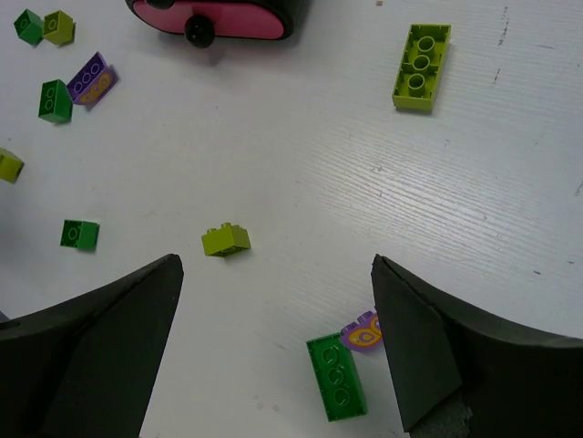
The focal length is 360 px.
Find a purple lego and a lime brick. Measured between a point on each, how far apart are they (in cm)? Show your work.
Purple lego: pixel (361, 337), depth ~ 26.2 cm
Lime brick: pixel (425, 47), depth ~ 28.9 cm
Gap in the image plane ~ 23.4 cm
Depth gap = 28.9 - 26.2 = 2.7 cm
Distance = sqrt(gap in the image plane**2 + depth gap**2) = sqrt(23.4**2 + 2.7**2) = 23.6 cm
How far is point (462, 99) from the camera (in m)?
0.288
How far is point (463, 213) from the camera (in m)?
0.276
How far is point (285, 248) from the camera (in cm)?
32.7
